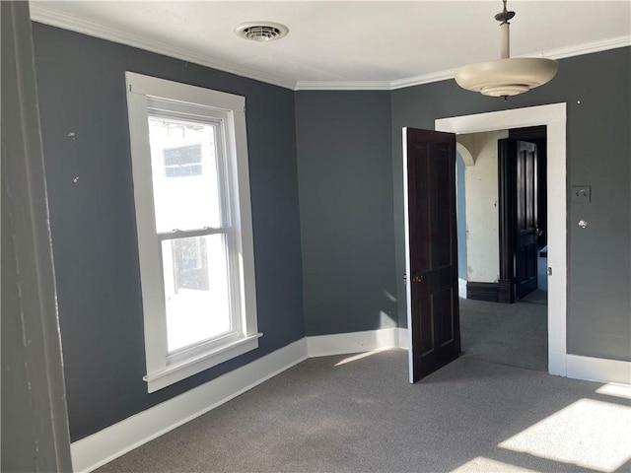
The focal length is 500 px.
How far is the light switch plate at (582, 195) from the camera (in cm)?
382.8
